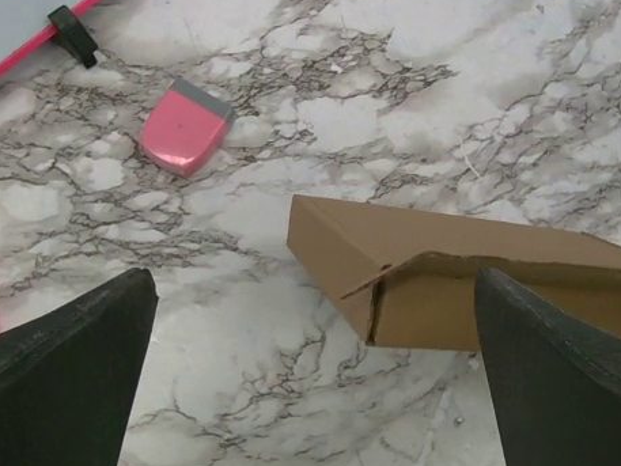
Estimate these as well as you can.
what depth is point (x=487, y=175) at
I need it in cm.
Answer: Roughly 41.1 centimetres.
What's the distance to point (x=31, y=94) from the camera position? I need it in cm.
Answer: Roughly 37.4 centimetres.
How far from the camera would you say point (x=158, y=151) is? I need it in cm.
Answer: It's about 35.8 centimetres away.
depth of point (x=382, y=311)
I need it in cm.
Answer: It's 20.9 centimetres away.
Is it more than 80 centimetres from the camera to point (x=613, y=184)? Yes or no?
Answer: no
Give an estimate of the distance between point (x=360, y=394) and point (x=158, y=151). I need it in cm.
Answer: About 19.1 centimetres apart.
